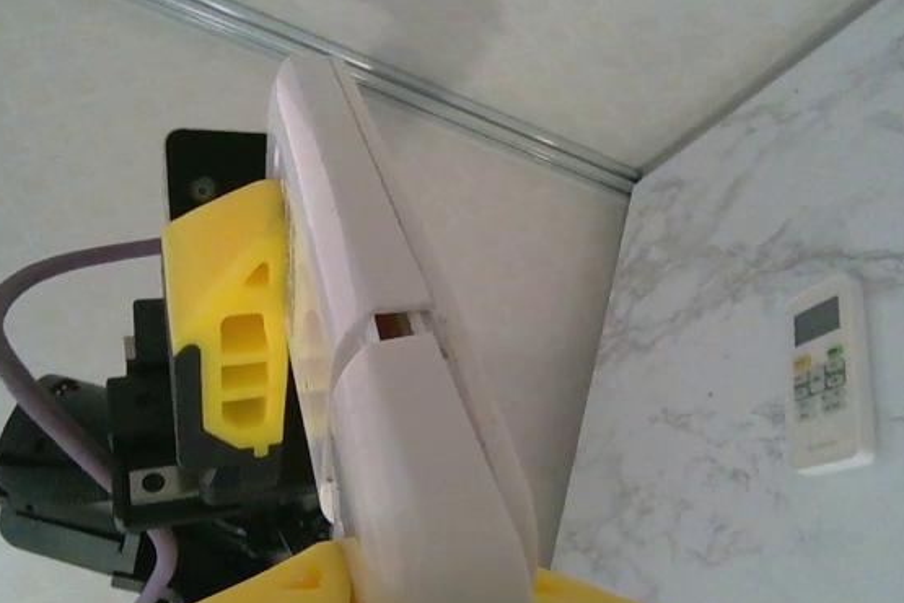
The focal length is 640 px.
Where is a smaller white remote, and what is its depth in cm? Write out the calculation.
Position in the image: (831, 434)
Edges: (789, 376), (869, 371)
Size in the image = sqrt((869 - 789)^2 + (376 - 371)^2) = 80 px
Real size: about 4.9 cm
Distance from the camera = focal length * real size / size in the image = 640 * 4.9 / 80 = 39.2 cm
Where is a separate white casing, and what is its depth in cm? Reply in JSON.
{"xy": [425, 494], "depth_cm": 6.3}
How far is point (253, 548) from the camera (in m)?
0.24
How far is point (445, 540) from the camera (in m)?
0.06
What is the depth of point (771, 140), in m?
0.58
